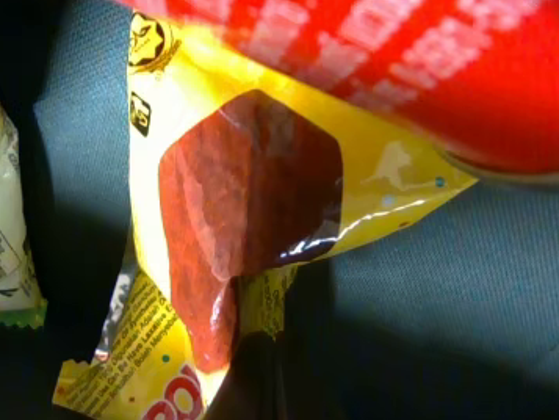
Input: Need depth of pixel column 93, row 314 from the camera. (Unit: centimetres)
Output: The camera is 13.2 cm from pixel column 93, row 314.
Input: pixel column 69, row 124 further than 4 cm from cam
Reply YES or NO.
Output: YES
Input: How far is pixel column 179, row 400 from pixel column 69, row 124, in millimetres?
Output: Around 61 mm.
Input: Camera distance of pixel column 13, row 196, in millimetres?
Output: Estimated at 100 mm.
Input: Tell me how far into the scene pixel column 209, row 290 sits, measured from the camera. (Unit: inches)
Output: Depth: 3.3 in.
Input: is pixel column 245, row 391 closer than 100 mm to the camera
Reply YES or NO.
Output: YES
